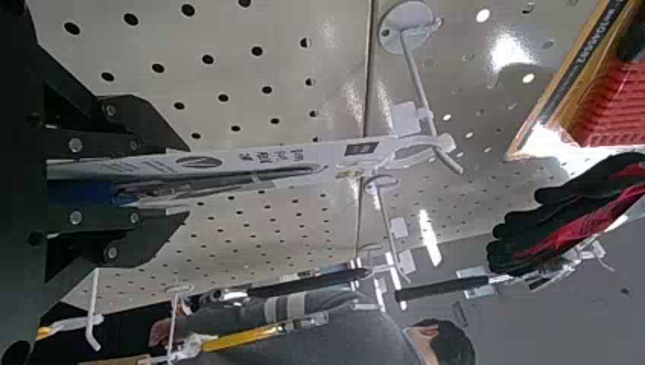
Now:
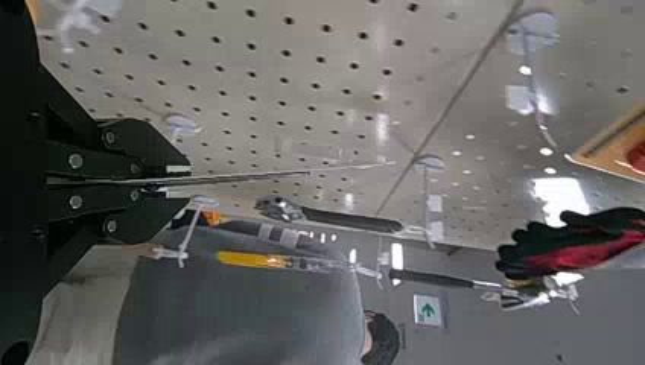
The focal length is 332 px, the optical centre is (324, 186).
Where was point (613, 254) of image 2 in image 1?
[623, 210]
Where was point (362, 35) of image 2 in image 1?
[222, 97]
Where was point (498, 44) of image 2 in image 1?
[376, 51]
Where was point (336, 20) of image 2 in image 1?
[182, 94]
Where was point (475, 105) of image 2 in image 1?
hidden
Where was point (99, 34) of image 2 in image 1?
out of view
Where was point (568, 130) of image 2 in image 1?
[510, 101]
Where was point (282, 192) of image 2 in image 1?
[248, 257]
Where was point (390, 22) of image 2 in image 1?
[240, 74]
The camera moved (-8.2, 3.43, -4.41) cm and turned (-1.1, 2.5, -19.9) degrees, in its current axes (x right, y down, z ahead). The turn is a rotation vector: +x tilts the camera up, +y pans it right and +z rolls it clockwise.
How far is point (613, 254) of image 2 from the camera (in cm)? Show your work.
Same point in image 1: (623, 210)
Lens distortion: small
Without the rotation = (623, 210) rotated by (1.1, -2.5, 19.9) degrees = (573, 297)
Shift in y = 297 - 254 = 43 px
Pixels from centre = 297 - 186 = 111 px
Depth = (focal length * move down - pixels from centre * move ahead) / shift = (332 * 3.43 - 111 * (-4.41)) / 43 = (1138.76 - (-489.51)) / 43 = 1628.27 / 43 = 37.9 cm
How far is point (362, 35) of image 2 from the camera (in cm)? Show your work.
Same point in image 1: (222, 97)
Lens distortion: small
Without the rotation = (222, 97) rotated by (1.1, -2.5, 19.9) degrees = (244, 57)
Shift in x = 244 - 362 = -118 px
Pixels from centre = 244 - 324 = -80 px
Depth = (focal length * move right - pixels from centre * move ahead) / shift = (332 * (-8.2) - (-80) * (-4.41)) / (-118) = (-2722.4 - 352.8) / (-118) = -3075.2 / (-118) = 26.1 cm
